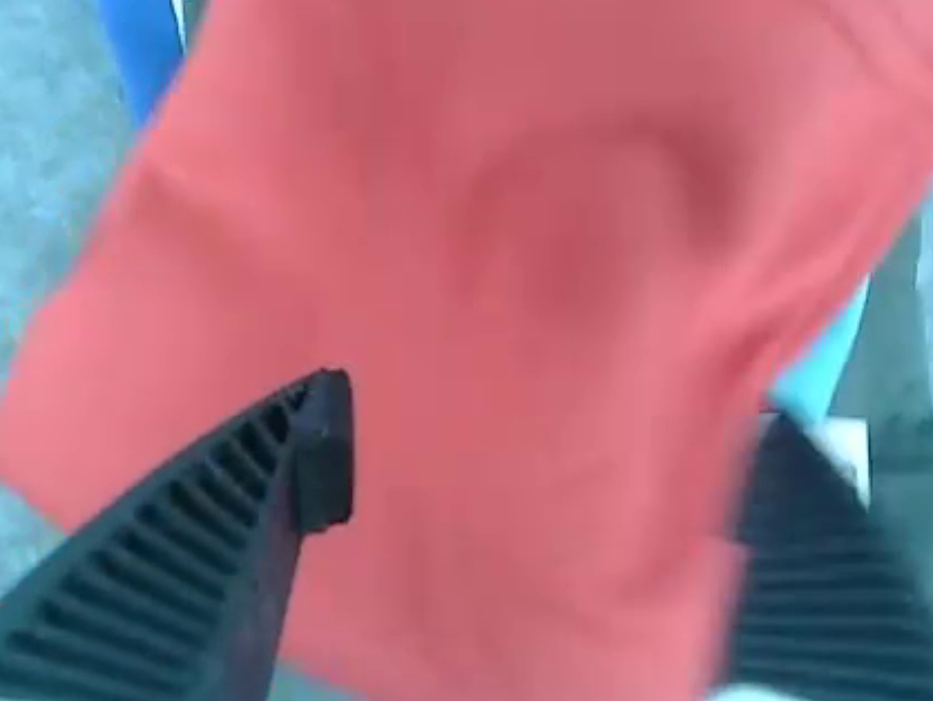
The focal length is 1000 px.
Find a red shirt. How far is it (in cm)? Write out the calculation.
Pixel: (581, 148)
Opposite edges: (199, 35), (827, 325)
Apparent size = √((827 - 199)² + (325 - 35)²) = 692 px
Actual size ≈ 12.8 cm
Depth = focal length × actual size / apparent size = 1000 × 12.8 / 692 = 18.5 cm
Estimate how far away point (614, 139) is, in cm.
17.3
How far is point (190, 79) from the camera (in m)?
0.199
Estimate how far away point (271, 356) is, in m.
0.196
